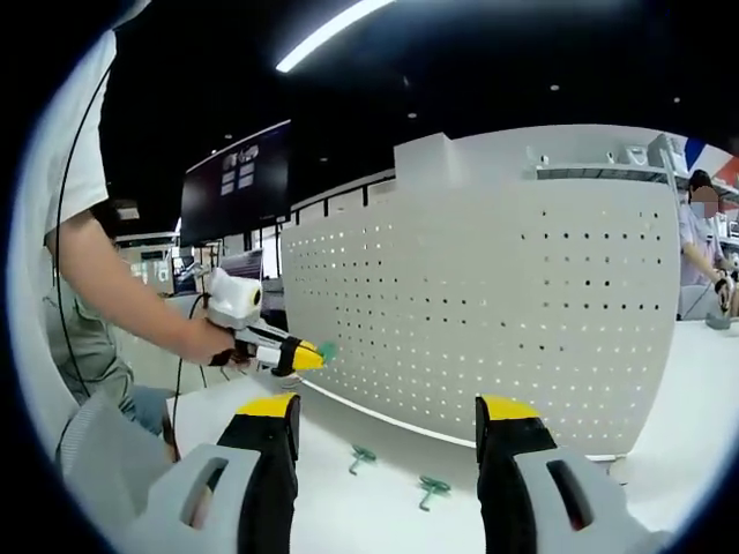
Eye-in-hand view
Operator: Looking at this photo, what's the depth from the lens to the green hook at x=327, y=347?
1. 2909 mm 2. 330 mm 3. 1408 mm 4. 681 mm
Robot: 2
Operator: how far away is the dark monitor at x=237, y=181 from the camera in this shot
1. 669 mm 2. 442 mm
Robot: 1
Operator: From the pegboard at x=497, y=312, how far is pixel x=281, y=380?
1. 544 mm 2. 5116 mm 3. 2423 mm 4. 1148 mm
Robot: 1
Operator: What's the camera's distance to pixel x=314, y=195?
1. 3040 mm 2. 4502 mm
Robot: 2
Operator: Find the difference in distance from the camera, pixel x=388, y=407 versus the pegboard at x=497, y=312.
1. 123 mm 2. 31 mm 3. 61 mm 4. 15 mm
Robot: 1
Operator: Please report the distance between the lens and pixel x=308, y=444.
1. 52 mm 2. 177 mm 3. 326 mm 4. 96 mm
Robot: 3
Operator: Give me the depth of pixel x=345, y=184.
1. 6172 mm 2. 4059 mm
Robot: 2
